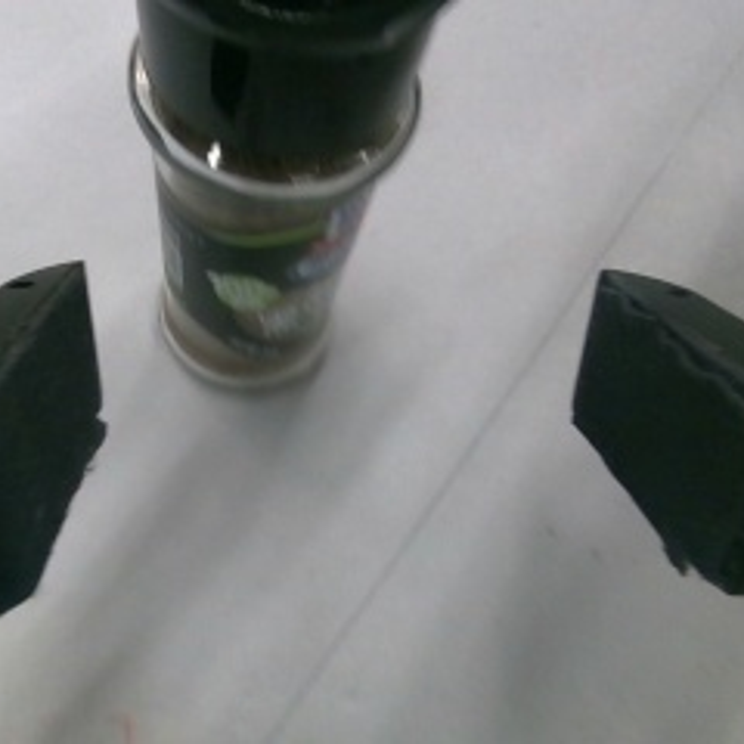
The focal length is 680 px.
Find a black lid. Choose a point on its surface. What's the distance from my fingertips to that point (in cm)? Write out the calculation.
Where the fingertips would meet: pixel (327, 343), depth ≈ 10.8 cm
Black lid: pixel (280, 75), depth ≈ 7.3 cm
Ahead = object depth - fingertip depth = 7.3 - 10.8 = -3.5 cm
Right of the fingertips ≈ -0.7 cm
Down from the fingertips ≈ -2.7 cm
Total distance = sqrt(ahead^2 + right^2 + down^2) = sqrt((-3.5)^2 + (-0.7)^2 + (-2.7)^2) = 4.5 cm
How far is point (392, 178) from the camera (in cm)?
19.0
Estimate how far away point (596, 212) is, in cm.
19.4
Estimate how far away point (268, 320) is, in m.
0.126
